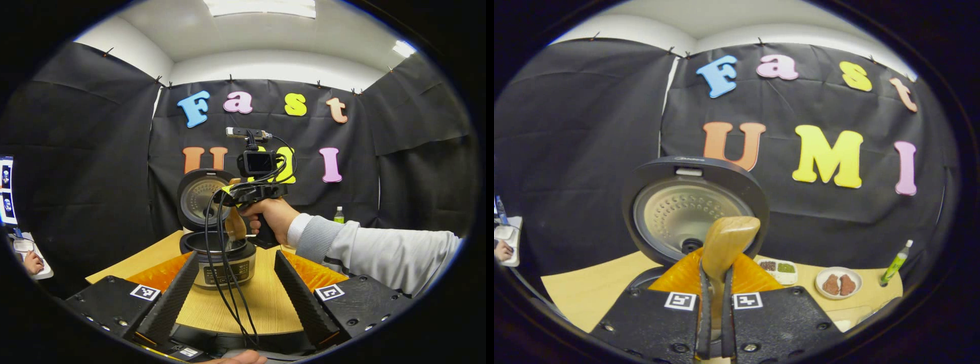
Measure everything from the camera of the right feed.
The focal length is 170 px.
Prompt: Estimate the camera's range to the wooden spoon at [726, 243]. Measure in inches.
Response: 3.9in

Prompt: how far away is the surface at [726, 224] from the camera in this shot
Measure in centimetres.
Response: 10.4cm

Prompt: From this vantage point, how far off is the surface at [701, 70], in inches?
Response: 33.3in

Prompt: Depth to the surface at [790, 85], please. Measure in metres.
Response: 0.711m

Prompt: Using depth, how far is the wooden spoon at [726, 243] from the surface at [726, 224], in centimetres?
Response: 1.5cm

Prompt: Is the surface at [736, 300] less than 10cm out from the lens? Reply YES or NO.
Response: YES

